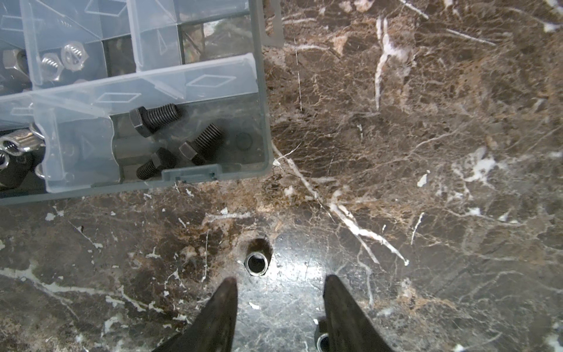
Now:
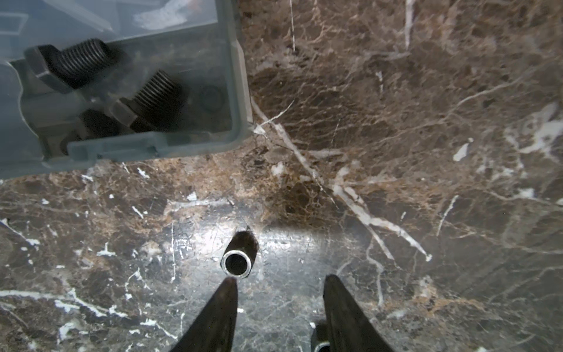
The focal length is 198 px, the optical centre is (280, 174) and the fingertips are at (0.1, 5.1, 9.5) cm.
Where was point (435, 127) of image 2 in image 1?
[402, 162]
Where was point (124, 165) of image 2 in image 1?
[176, 186]
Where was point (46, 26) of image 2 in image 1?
[146, 98]
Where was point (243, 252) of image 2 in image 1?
[262, 254]
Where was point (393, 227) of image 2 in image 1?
[377, 237]
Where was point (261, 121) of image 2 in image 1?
[278, 157]
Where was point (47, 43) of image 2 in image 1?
[141, 106]
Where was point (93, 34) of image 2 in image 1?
[170, 101]
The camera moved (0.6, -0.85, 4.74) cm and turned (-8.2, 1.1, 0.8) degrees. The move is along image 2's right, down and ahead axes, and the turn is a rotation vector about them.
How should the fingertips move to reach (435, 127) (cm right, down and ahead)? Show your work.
Same point in image 1: (402, 162)
Lens distortion: small
Corrected for the turn = (402, 162) rotated by (8.2, -1.1, -0.8) degrees = (399, 132)
Shift in x = 399 - 435 = -36 px
Pixels from centre = 399 - 280 = 119 px
Depth = (focal length · move right - pixels from centre · move ahead) / shift = (198 · 0.6 - 119 · 4.74) / (-36) = (118.8 - 564.06) / (-36) = -445.26 / (-36) = 12.4 cm
Right of the camera ≈ 9.8 cm
Down from the camera ≈ -2.7 cm
Offset = (right, down, depth) - fingertips = (9.8, -2.7, 12.4) - (0.1, 5.1, 9.5) = (9.7, -7.8, 2.9) cm
Between the fingers? no
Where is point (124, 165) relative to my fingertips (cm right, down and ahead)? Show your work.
Same point in image 1: (176, 186)
Lens distortion: small
Corrected for the turn = (176, 186) rotated by (8.2, -1.1, -0.8) degrees = (171, 159)
Shift in x = 171 - 124 = 47 px
Pixels from centre = 171 - 280 = -109 px
Depth = (focal length · move right - pixels from centre · move ahead) / shift = (198 · 0.6 - (-109) · 4.74) / 47 = (118.8 - (-516.66)) / 47 = 635.46 / 47 = 13.5 cm
Right of the camera = (x - centre x) · depth / focal length = (124 - 280) · 13.5 / 198 = -10.6 cm
Down from the camera = (y - centre y) · depth / focal length = (165 - 174) · 13.5 / 198 = -0.6 cm
Offset = (right, down, depth) - fingertips = (-10.6, -0.6, 13.5) - (0.1, 5.1, 9.5) = (-10.7, -5.7, 4.0) cm
Between the fingers? no
